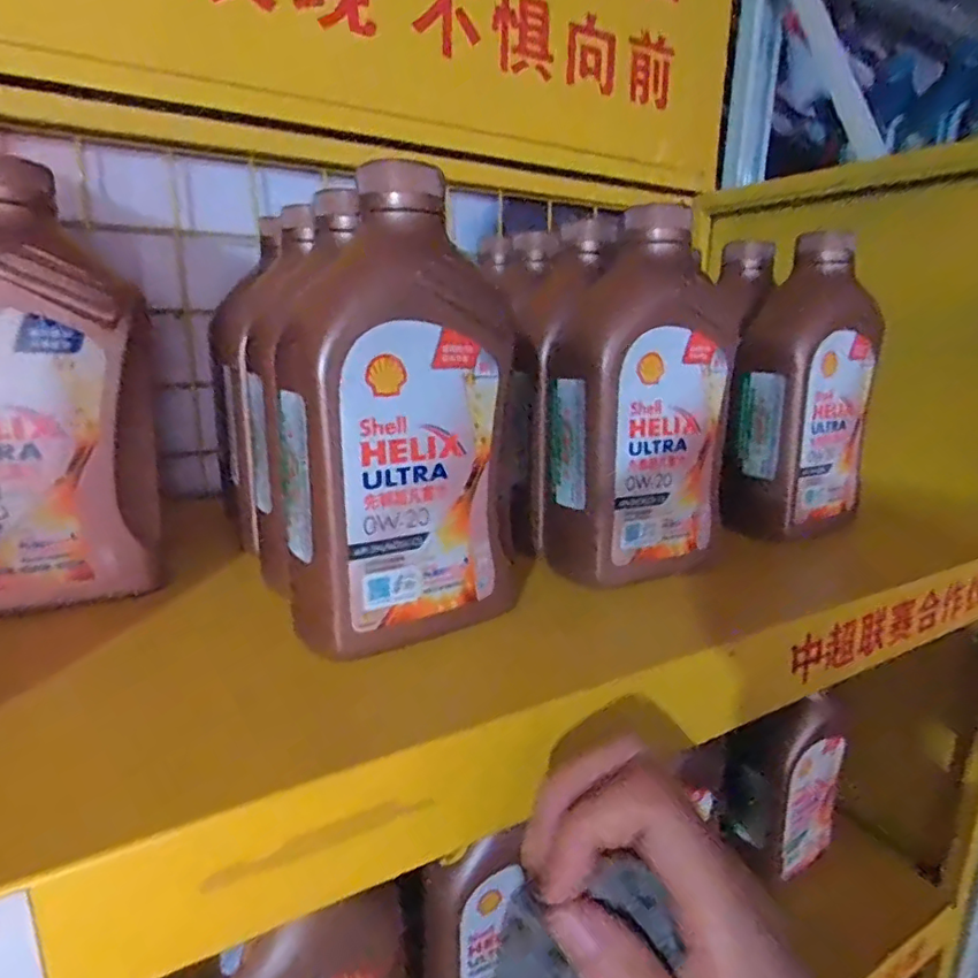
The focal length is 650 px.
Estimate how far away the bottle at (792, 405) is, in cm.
47.7
